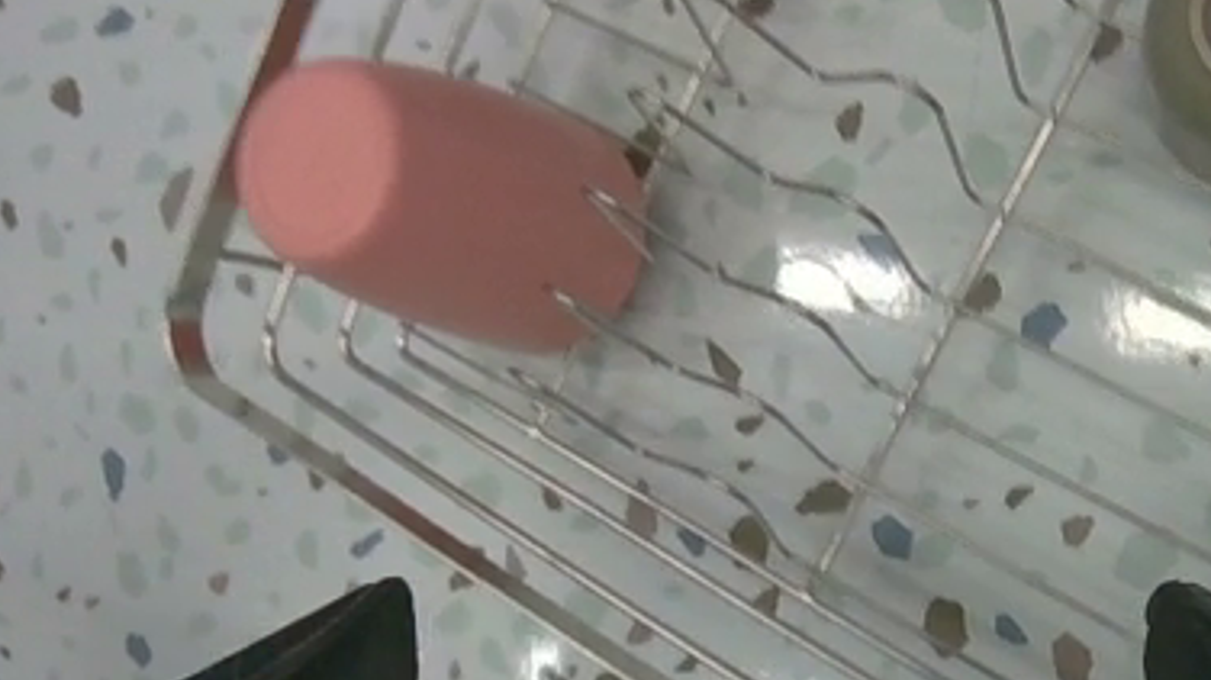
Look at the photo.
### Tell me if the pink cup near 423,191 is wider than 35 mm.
Yes

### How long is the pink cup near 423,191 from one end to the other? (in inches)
It's about 4.7 in long.

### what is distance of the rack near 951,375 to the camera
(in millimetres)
399 mm from the camera.

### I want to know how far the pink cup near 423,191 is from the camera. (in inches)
Somewhere near 12.4 in.

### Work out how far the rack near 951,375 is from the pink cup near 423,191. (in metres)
I get 0.170 m.

